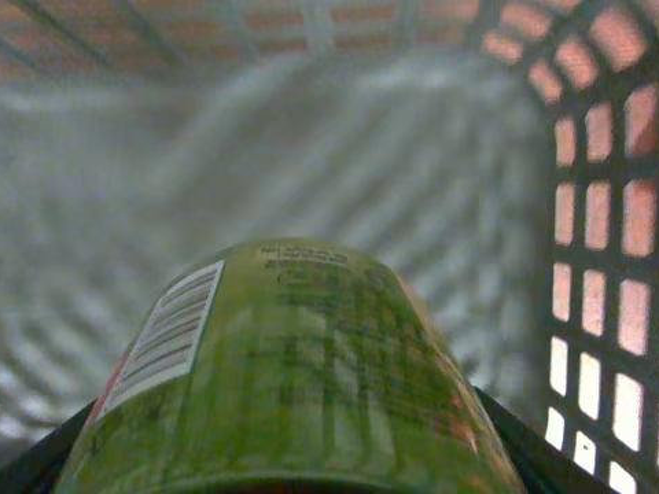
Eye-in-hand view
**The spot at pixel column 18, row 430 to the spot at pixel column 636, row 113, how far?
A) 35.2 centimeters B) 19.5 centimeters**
A)

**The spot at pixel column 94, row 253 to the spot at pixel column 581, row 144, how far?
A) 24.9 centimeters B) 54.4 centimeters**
A)

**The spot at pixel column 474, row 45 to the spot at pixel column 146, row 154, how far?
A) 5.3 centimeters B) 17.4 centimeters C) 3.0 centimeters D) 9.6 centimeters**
B)

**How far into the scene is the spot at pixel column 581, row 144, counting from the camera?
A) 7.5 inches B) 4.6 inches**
A)

